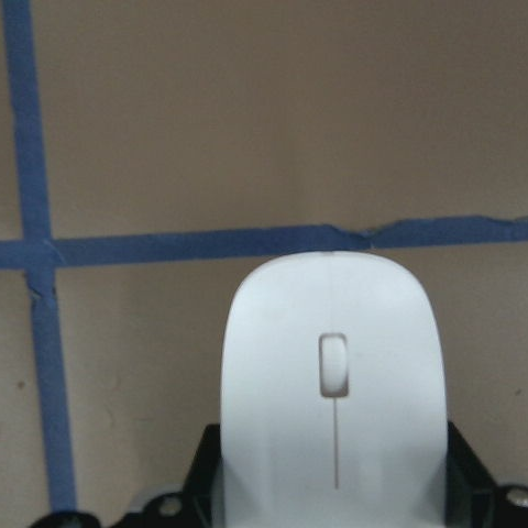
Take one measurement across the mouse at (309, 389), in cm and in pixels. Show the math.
True size ≈ 5.6 cm
Edges: (221, 389), (443, 389)
Size in the image = 443 − 221 = 222 px
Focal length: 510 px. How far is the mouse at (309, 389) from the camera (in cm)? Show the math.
Depth = focal length × true size / size in the image = 510 × 5.6 / 222 = 12.9 cm
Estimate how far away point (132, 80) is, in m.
0.175
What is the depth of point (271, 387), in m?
0.126
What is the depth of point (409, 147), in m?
0.178
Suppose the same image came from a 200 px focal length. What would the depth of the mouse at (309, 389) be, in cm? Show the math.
Depth = focal length × true size / size in the image = 200 × 5.6 / 222 = 5.0 cm
